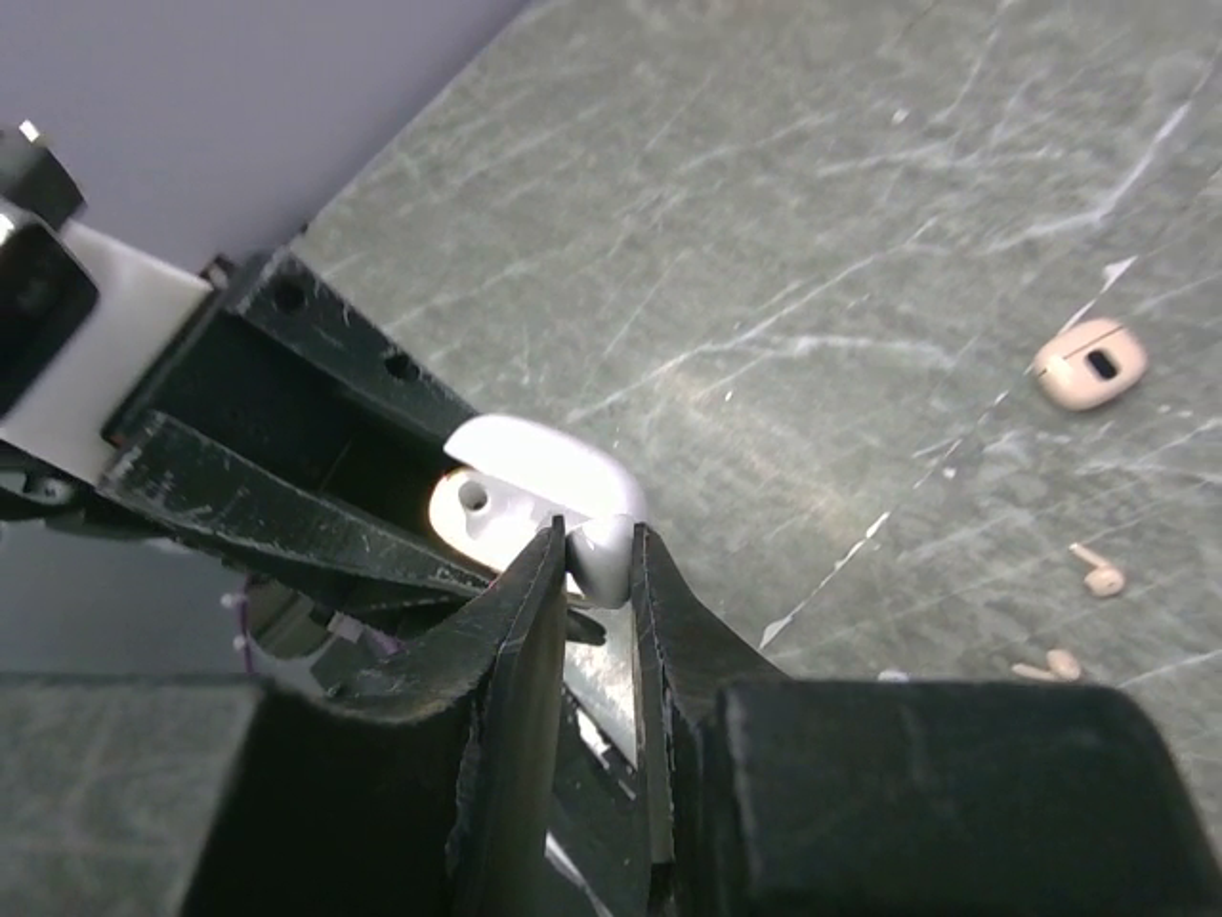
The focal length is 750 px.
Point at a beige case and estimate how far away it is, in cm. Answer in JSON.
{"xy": [1093, 362], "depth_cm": 41.7}
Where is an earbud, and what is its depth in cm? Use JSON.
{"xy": [1104, 581], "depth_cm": 39.9}
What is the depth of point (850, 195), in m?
0.512
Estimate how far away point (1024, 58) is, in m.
0.507
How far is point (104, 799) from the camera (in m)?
0.031
